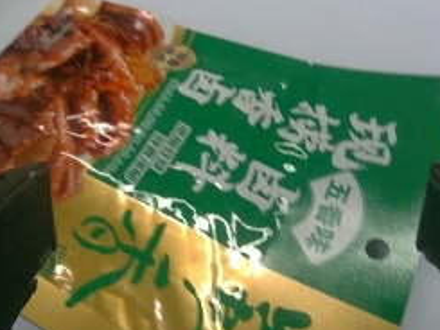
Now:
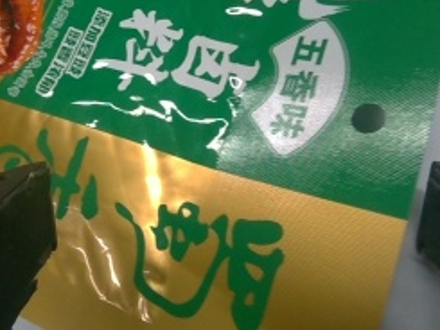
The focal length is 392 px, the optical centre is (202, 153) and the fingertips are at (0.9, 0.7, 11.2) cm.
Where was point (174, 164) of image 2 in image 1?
[231, 256]
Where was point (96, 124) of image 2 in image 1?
[172, 214]
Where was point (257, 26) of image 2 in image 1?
[300, 163]
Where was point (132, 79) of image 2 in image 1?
[204, 184]
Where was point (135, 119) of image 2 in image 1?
[204, 216]
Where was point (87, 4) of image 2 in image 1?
[171, 116]
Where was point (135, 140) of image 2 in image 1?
[203, 232]
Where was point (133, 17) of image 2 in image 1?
[208, 135]
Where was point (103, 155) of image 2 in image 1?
[176, 239]
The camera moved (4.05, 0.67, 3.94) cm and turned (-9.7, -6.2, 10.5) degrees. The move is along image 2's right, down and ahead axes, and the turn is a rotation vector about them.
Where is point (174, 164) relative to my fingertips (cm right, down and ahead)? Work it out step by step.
Match in image 1: (231, 256)
Lens distortion: small
Without the rotation = (231, 256) rotated by (9.7, 6.2, -10.5) degrees = (285, 178)
Parallax in x = 285 - 174 = 111 px
Pixels from centre = 285 - 202 = 83 px
Depth = (focal length * move right - pixels from centre * move ahead) / parallax = (392 * 4.05 - 83 * 3.94) / 111 = (1587.6 - 327.02) / 111 = 1260.58 / 111 = 11.4 cm
Right of the camera = (x - centre x) * depth / focal length = (174 - 202) * 11.4 / 392 = -0.8 cm
Down from the camera = (y - centre y) * depth / focal length = (164 - 153) * 11.4 / 392 = 0.3 cm
From the fingertips = (right, down, depth) - fingertips = (-0.8, 0.3, 11.4) - (0.9, 0.7, 11.2) = (-1.7, -0.4, 0.2) cm
Between the fingers? yes
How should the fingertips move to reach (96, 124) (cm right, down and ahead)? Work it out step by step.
Match in image 1: (172, 214)
Lens distortion: small
Without the rotation = (172, 214) rotated by (9.7, 6.2, -10.5) degrees = (220, 148)
Parallax in x = 220 - 96 = 124 px
Pixels from centre = 220 - 202 = 18 px
Depth = (focal length * move right - pixels from centre * move ahead) / parallax = (392 * 4.05 - 18 * 3.94) / 124 = (1587.6 - 70.92) / 124 = 1516.68 / 124 = 12.2 cm
Right of the camera = (x - centre x) * depth / focal length = (96 - 202) * 12.2 / 392 = -3.3 cm
Down from the camera = (y - centre y) * depth / focal length = (124 - 153) * 12.2 / 392 = -0.9 cm
From the fingertips = (right, down, depth) - fingertips = (-3.3, -0.9, 12.2) - (0.9, 0.7, 11.2) = (-4.2, -1.6, 1.0) cm
Between the fingers? no
